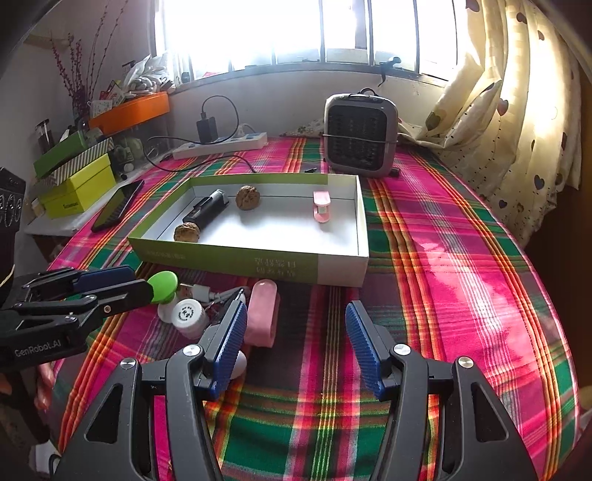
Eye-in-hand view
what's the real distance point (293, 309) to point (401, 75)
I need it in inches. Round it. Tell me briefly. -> Somewhere around 26 in.
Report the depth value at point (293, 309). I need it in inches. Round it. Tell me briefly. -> Roughly 7 in.
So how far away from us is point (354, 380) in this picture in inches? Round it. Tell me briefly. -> About 5 in from the camera.
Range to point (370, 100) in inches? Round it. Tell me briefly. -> Somewhere near 10 in.
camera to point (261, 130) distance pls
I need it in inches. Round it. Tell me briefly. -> 24 in, roughly.
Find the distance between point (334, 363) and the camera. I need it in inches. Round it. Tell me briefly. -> Depth: 5 in.
